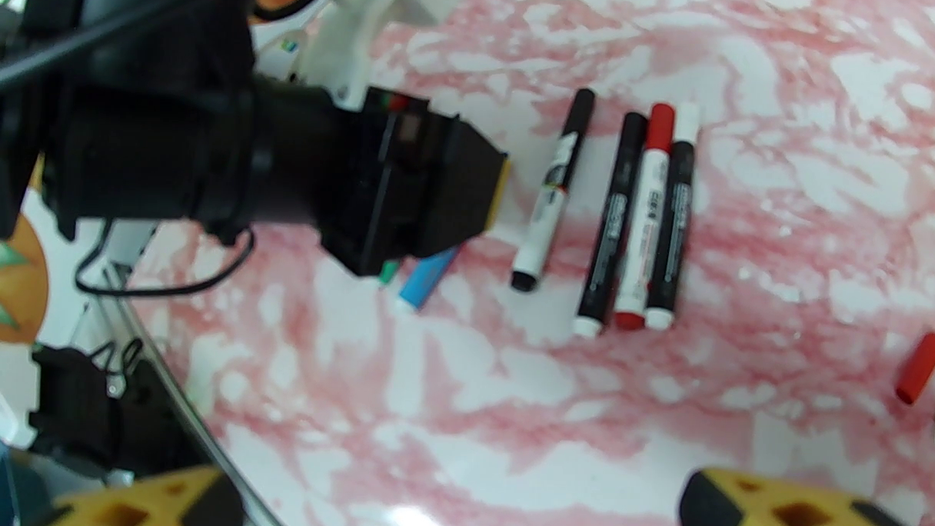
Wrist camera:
Which edge of the white cap near (688, 112), right or left as the camera sees it, should a person grab to hold it at the end nearest the gripper? Return JSON.
Answer: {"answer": "left"}
In a 1x2 grid whose cells are indexed by decreasing x, which cell contains the white cap near (688, 112), column 1 or column 0? Return JSON.
Answer: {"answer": "column 0"}
